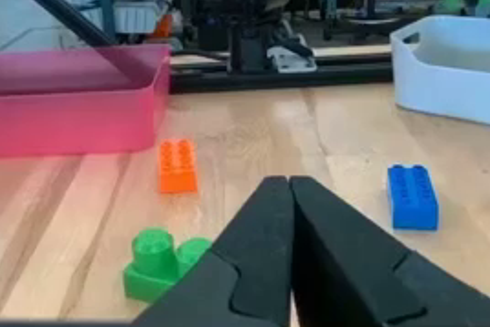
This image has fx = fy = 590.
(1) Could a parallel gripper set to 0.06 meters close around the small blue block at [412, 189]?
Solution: yes
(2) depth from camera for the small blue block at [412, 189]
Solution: 0.45 meters
